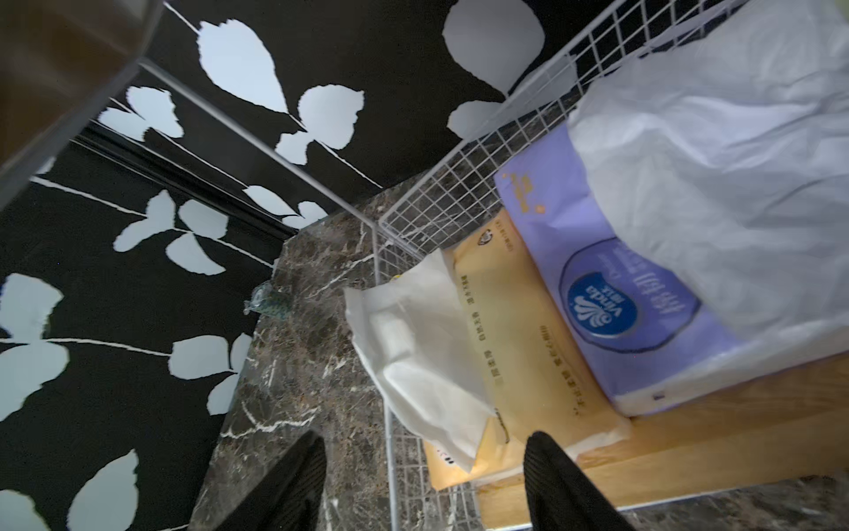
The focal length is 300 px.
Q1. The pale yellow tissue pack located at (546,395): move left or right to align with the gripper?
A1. Left.

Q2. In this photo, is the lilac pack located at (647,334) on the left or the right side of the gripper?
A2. Right.

